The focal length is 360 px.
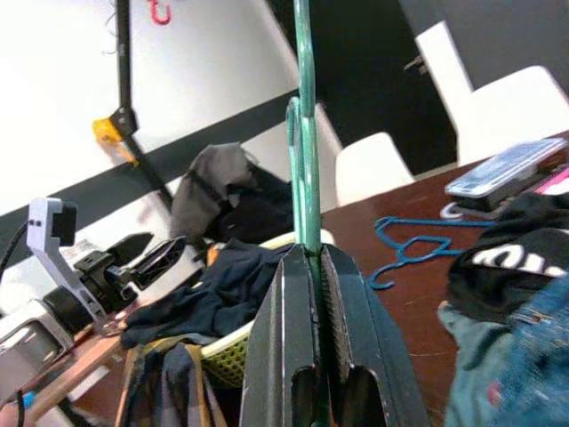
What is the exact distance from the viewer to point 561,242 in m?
0.238

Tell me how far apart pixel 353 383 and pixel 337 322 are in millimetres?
13

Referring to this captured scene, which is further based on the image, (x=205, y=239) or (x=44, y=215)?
(x=205, y=239)

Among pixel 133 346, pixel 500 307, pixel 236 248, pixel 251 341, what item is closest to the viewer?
pixel 251 341

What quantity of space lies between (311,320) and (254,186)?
0.813 metres

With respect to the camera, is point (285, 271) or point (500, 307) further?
point (500, 307)

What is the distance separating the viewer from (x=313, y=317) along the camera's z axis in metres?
0.074

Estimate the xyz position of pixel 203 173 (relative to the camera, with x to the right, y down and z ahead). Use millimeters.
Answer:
(-207, -90, 926)

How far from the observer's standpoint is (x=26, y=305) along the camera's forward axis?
0.322 m

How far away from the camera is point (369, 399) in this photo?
0.213 feet

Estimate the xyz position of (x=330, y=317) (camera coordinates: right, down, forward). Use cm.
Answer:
(1.1, 2.5, 8.2)

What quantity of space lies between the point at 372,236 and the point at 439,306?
1.037 feet

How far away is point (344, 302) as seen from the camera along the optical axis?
0.078 m

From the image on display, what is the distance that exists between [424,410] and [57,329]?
363mm

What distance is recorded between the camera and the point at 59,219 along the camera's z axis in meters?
0.335

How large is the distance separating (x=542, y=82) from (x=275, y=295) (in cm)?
128.2

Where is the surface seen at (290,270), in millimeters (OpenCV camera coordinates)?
(2, 15, 87)

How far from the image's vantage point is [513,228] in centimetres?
31.8

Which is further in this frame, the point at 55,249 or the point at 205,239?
the point at 205,239

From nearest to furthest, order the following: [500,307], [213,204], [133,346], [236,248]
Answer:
1. [500,307]
2. [133,346]
3. [236,248]
4. [213,204]

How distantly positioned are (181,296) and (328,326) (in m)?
0.422

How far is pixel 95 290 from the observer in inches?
14.69

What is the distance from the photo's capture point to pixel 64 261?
338 mm
